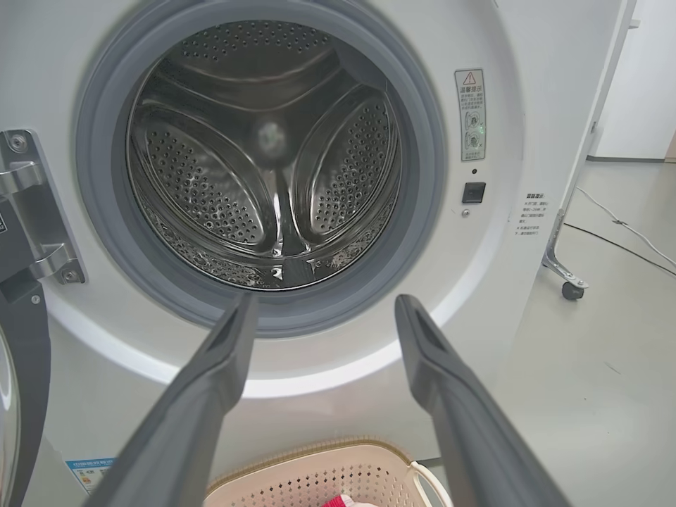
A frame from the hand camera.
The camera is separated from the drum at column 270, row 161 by 34.8 cm.
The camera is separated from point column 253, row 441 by 41.6 cm.
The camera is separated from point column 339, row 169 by 35.1 cm.
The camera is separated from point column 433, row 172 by 30.4 cm.
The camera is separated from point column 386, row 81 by 29.3 cm.
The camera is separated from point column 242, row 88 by 31.0 cm.
